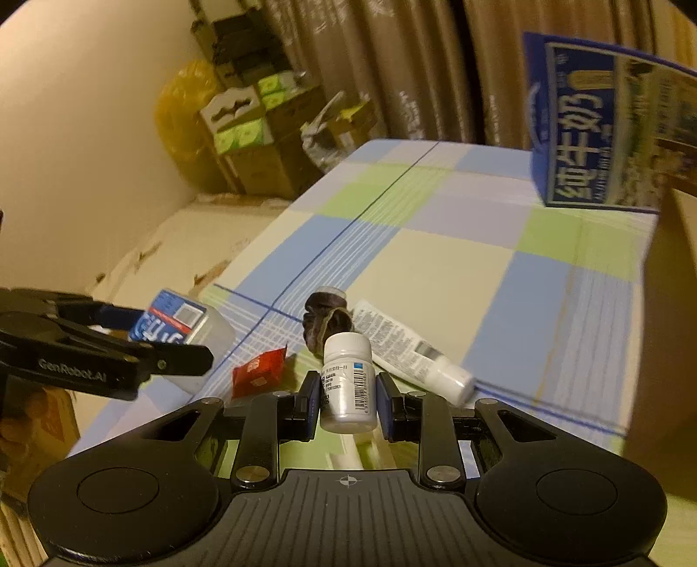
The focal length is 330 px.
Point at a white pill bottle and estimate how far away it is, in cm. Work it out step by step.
Location: (347, 382)
Opposite edges: (322, 381), (375, 381)
Span in the image = 375 − 322 = 53 px
Real span ≈ 2.2 cm
Depth = focal length × real span ÷ span in the image = 330 × 2.2 ÷ 53 = 13.7 cm
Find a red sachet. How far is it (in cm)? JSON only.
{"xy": [258, 373], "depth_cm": 27.3}
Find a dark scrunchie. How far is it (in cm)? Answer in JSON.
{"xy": [326, 321], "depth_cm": 27.1}
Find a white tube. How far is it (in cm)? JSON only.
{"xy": [411, 351], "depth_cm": 26.1}
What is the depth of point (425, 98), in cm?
128.4
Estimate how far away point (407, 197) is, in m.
0.45
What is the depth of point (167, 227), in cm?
134.5
